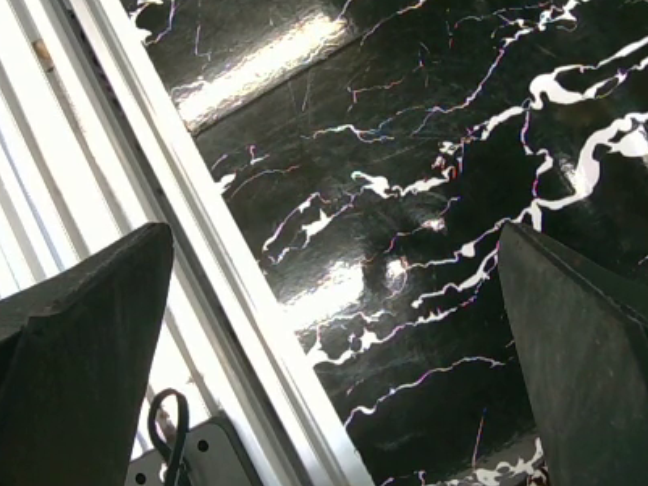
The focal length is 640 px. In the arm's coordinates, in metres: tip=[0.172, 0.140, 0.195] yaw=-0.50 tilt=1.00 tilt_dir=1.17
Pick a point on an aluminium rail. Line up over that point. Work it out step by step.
Aluminium rail: at (29, 86)
Going straight down, the gripper lands at: (394, 236)
Gap right in the picture ~ -0.217 m
Gap up in the picture ~ 0.090 m
Picture right, in the arm's axes = (cos(yaw), sin(yaw)) = (cos(-0.50), sin(-0.50)) = (0.878, -0.479)
Picture up, in the arm's axes = (-sin(yaw), cos(yaw)) = (0.479, 0.878)
Move = gap right * picture right + gap up * picture up = -0.217 * (0.878, -0.479) + 0.090 * (0.479, 0.878) = (-0.147, 0.183) m
New position = tip + move = (0.172, 0.140) + (-0.147, 0.183) = (0.025, 0.323) m
Distance to move = sqrt((-0.147)**2 + 0.183**2) = 0.235 m
Lined up already (within 0.02 m)? 0.235 >= 0.02, so no
